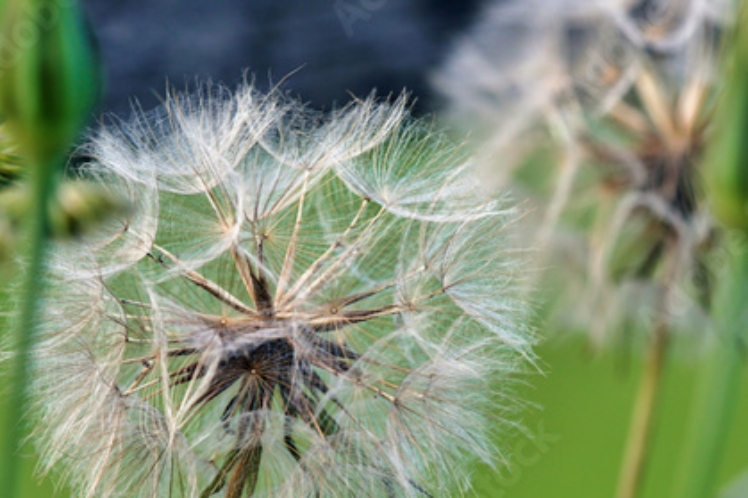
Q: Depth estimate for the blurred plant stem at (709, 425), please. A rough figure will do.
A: 21 centimetres
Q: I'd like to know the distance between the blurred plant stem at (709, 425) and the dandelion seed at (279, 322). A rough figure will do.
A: 11 centimetres
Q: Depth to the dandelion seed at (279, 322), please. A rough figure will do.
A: 30 centimetres
